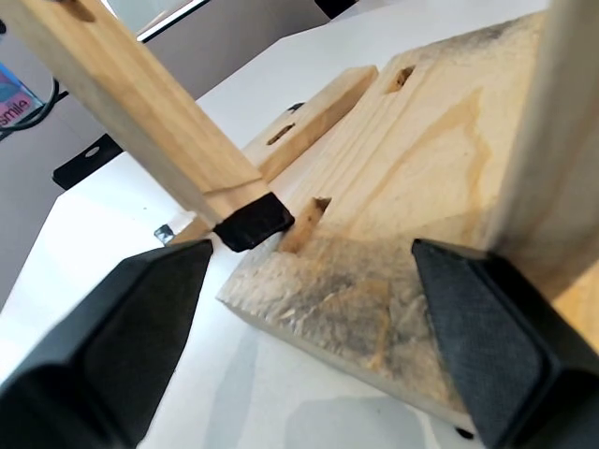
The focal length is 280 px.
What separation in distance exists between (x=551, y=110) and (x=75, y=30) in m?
0.160

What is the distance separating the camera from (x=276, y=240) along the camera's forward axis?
0.487 ft

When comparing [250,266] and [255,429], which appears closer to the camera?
[255,429]

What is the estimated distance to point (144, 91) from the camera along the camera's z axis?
4.67 inches

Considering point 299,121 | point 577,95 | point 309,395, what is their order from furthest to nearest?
1. point 299,121
2. point 309,395
3. point 577,95

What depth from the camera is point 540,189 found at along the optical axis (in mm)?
64

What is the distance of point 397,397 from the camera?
0.298 ft

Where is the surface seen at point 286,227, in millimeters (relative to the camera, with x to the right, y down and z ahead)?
(-9, -6, 148)

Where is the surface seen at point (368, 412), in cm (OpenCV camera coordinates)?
(2.1, 5.7, 9.4)

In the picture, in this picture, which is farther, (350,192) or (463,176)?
(350,192)

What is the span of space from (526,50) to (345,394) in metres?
0.197

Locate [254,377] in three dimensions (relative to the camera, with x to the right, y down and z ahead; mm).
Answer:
(-21, 60, 122)

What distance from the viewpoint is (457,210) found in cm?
10.7

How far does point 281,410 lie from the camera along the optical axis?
0.352 feet

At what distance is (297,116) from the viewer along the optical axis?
0.253m

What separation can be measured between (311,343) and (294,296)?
0.023 meters

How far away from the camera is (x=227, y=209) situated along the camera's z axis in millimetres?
127

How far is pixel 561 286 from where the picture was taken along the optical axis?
2.97 inches

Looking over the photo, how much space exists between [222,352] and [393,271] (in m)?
0.092

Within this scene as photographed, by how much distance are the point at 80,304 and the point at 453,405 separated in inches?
3.60

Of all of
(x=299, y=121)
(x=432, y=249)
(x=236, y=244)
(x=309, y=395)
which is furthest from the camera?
(x=299, y=121)

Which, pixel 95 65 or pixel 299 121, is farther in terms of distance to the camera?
pixel 299 121

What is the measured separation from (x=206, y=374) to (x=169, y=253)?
0.084 metres
